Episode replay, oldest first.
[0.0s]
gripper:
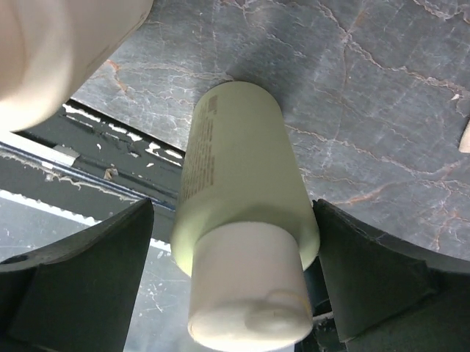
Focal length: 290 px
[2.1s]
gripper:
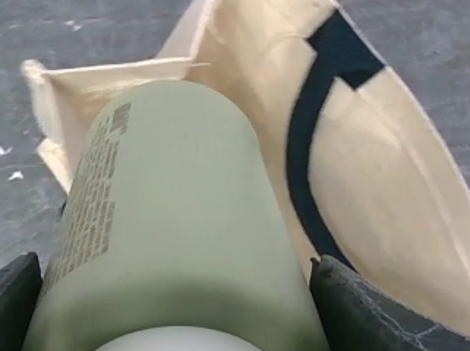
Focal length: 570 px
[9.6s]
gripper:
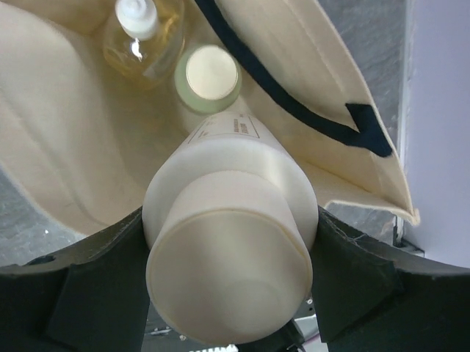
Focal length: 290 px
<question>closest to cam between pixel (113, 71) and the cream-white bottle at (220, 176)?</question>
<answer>cream-white bottle at (220, 176)</answer>
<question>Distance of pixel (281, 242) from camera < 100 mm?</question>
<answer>Yes</answer>
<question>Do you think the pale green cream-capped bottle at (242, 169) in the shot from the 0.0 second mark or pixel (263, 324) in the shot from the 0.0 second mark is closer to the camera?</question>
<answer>pixel (263, 324) in the shot from the 0.0 second mark</answer>
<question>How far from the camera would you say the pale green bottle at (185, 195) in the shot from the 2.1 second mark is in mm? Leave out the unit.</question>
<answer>131</answer>
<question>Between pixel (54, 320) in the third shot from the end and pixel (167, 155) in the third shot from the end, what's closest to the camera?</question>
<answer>pixel (54, 320) in the third shot from the end</answer>
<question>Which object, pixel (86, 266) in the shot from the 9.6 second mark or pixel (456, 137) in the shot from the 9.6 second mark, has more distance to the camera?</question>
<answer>pixel (456, 137) in the shot from the 9.6 second mark</answer>
